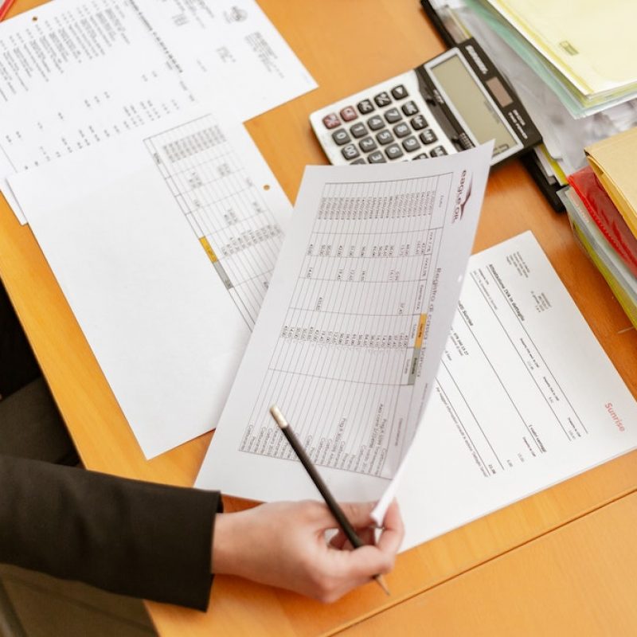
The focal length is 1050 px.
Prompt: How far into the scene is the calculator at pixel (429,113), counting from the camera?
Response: 0.901 m

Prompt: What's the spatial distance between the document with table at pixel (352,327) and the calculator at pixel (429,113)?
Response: 0.220 m

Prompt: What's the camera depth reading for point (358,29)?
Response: 0.956 m

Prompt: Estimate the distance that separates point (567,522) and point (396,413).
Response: 0.159 m

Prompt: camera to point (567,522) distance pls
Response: 0.786 m

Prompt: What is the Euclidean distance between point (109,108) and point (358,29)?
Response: 0.238 m

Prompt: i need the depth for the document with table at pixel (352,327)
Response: 0.801 m

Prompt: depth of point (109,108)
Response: 0.915 m

